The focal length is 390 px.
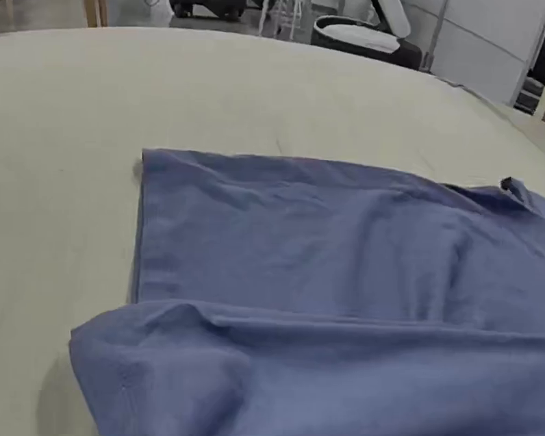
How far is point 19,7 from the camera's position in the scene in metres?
4.132

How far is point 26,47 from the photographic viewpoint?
26.43 inches

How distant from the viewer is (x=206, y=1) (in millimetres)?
3172

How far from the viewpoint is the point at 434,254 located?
0.305 meters

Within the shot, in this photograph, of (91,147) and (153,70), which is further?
(153,70)

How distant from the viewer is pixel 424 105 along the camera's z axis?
74.6cm

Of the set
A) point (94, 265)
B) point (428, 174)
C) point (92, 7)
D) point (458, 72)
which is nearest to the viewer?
point (94, 265)

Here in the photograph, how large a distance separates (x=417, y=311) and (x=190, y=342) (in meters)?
0.149

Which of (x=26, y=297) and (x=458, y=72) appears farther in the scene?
(x=458, y=72)

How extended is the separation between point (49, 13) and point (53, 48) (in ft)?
14.018

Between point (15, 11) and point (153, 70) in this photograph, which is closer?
point (153, 70)

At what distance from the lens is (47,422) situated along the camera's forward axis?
14.3 cm

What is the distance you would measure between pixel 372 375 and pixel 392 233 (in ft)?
0.504

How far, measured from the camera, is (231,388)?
147mm

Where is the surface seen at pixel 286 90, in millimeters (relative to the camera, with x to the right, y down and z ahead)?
(29, -196, 595)

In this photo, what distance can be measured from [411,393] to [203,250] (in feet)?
0.501

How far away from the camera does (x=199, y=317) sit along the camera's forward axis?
0.181m

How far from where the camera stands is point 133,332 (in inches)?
6.46

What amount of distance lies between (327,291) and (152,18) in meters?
3.832

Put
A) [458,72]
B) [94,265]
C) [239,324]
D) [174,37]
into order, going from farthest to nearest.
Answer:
[458,72], [174,37], [94,265], [239,324]

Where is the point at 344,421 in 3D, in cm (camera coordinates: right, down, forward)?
(3.5, 8.4, 15.2)

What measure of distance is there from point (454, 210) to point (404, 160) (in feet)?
0.394

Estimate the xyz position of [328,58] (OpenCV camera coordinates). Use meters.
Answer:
(0.145, -0.369, 0.877)
